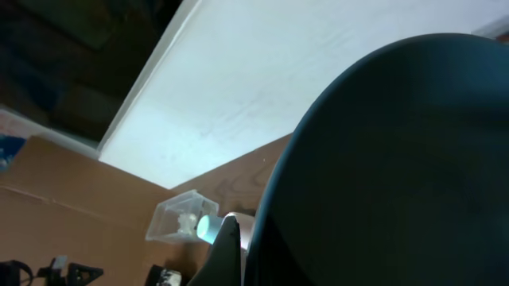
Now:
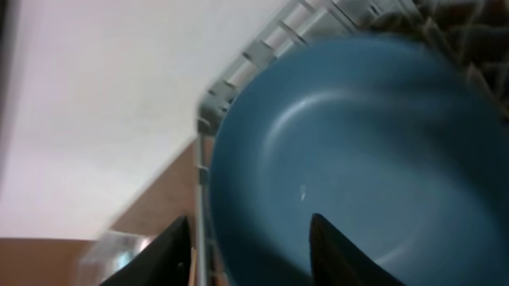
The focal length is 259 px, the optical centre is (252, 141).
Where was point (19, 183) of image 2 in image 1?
[134, 128]
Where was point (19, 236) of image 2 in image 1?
[117, 166]
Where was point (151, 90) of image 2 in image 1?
[272, 82]
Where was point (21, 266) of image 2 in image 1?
[114, 191]
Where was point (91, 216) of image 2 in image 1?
[174, 169]
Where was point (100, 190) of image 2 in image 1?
[190, 151]
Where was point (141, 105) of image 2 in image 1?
[257, 92]
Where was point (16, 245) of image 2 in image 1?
[114, 172]
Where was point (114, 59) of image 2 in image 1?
[253, 47]
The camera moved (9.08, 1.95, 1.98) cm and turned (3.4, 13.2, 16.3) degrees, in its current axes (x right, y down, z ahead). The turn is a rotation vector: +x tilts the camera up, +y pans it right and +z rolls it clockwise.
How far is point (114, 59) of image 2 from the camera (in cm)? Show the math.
In image 1: (253, 47)
Lens distortion: small
Corrected for the turn = (253, 47) rotated by (-3.4, -13.2, -16.3) degrees = (169, 73)
Shift in x = 169 - 114 = 55 px
Pixels from centre = 169 - 252 = -83 px
Depth = (focal length * move right - pixels from centre * move ahead) / shift = (259 * 9.08 - (-83) * 1.98) / 55 = (2351.72 - (-164.34)) / 55 = 2516.06 / 55 = 45.7 cm
